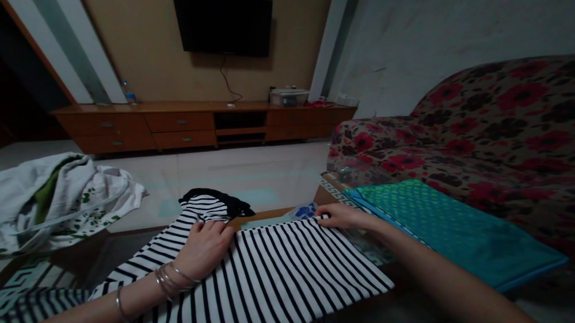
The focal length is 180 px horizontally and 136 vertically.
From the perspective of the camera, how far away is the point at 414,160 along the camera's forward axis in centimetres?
93.2

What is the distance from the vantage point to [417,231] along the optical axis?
0.403m

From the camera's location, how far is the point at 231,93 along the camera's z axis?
6.069 feet

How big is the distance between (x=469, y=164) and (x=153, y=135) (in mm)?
1988

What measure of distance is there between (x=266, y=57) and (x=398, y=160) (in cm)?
181.6

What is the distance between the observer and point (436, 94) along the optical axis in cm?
131.7

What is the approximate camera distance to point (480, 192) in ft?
2.407

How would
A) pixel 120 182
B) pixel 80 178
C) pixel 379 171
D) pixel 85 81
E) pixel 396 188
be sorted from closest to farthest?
pixel 80 178
pixel 120 182
pixel 396 188
pixel 379 171
pixel 85 81

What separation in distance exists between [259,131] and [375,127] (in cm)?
102.4

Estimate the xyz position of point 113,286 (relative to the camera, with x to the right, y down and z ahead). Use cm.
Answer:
(-25.1, 23.9, 18.9)

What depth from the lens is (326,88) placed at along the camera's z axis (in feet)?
7.725

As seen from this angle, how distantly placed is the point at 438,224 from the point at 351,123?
855mm

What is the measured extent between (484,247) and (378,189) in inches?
9.48

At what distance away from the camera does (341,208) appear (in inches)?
14.03

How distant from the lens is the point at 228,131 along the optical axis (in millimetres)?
1663

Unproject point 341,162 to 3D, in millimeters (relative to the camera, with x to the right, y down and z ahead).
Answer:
(337, 19, 1230)

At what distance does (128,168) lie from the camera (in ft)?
5.408

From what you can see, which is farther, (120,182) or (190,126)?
(190,126)

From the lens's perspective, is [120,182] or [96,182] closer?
[96,182]

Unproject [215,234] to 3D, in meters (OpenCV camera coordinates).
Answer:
(-0.126, 0.170, 0.276)

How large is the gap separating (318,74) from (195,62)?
1.200m

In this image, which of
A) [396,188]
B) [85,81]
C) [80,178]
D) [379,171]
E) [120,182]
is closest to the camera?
[80,178]

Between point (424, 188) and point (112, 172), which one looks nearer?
point (112, 172)
